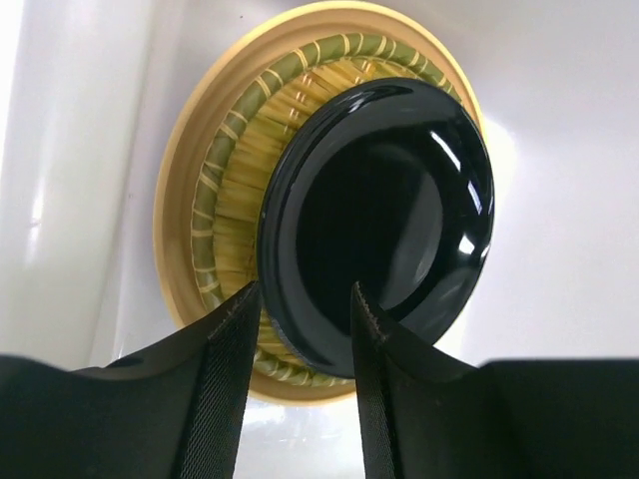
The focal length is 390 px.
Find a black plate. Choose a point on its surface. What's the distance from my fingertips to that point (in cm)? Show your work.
Where the fingertips would meet: at (303, 287), depth: about 14.9 cm
Black plate: at (377, 200), depth: about 18.8 cm
Ahead = object depth - fingertip depth = 18.8 - 14.9 = 3.9 cm
Right of the fingertips: about 3.4 cm
Down from the fingertips: about -3.7 cm
Distance = sqrt(ahead^2 + right^2 + down^2) = sqrt(3.9^2 + 3.4^2 + (-3.7)^2) = 6.4 cm
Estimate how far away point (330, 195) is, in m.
0.172
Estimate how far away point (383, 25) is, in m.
0.176
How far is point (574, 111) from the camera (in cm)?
24.1
